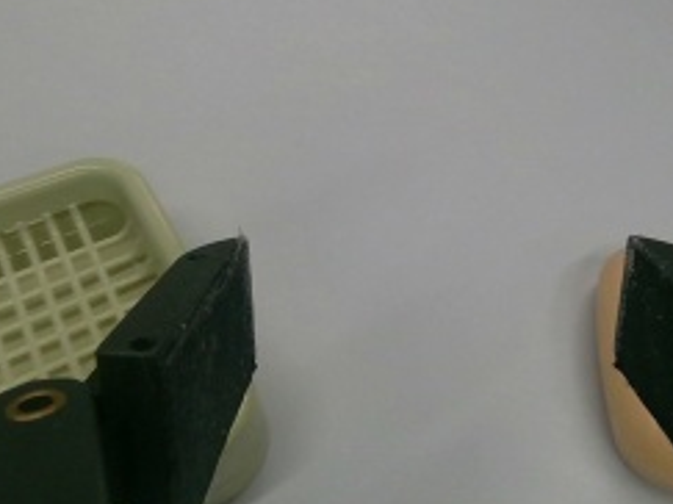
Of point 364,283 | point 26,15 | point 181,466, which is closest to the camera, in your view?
point 181,466

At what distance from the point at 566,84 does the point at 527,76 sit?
0.068 ft

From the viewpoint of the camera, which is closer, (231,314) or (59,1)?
(231,314)

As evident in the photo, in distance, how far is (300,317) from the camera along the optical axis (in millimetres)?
216

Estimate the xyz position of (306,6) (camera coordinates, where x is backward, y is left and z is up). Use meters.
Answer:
(-0.344, 0.017, 0.141)

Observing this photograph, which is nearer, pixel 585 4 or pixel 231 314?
pixel 231 314

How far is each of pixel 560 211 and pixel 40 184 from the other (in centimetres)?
20.1

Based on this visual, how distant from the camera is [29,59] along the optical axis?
12.03 inches

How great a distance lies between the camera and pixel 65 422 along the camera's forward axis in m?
0.065

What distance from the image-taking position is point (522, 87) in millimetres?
304

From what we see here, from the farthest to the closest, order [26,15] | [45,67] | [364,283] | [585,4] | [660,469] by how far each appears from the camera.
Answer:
[585,4] > [26,15] > [45,67] > [364,283] > [660,469]

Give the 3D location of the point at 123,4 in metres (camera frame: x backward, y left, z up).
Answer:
(-0.340, 0.118, 0.138)

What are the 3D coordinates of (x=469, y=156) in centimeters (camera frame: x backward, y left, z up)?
(-27.0, -6.1, 4.4)

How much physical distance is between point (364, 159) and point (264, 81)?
0.072 m

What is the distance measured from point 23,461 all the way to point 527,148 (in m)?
0.255

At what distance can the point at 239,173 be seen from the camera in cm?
26.0

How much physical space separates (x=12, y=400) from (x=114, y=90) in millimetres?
252

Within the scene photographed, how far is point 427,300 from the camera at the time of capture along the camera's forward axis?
0.221 metres

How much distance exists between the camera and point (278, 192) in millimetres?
253

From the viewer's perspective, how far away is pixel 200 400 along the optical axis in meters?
0.077

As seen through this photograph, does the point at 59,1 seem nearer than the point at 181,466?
No

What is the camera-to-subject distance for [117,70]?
0.990 feet

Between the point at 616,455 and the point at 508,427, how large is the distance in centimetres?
3.5
